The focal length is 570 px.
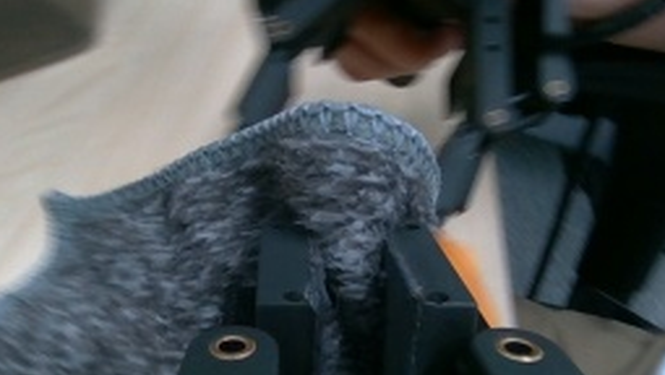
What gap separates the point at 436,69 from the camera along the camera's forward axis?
0.414 m

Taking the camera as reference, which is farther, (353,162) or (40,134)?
(40,134)

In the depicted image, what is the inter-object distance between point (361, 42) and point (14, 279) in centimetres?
17.2

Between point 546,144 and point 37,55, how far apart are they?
1495 millimetres

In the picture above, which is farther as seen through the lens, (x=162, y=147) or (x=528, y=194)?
(x=528, y=194)

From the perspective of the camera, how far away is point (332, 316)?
93 mm

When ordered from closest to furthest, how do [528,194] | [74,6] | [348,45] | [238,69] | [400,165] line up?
[400,165], [348,45], [74,6], [238,69], [528,194]

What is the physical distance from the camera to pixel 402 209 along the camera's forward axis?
9.7 centimetres

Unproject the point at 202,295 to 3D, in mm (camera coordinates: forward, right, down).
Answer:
(101, -24, 20)

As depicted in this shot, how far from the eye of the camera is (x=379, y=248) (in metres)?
0.094

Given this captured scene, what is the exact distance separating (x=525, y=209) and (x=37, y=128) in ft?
4.136

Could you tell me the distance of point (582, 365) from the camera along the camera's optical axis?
1.163 ft

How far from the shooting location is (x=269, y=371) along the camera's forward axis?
2.48 inches

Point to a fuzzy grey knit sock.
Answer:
(168,298)

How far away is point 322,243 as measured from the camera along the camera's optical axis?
0.307ft

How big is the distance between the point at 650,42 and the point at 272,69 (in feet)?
0.949

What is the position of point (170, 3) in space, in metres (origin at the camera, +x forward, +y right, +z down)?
(0.421, -0.121, -0.137)

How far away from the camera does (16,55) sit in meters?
0.320
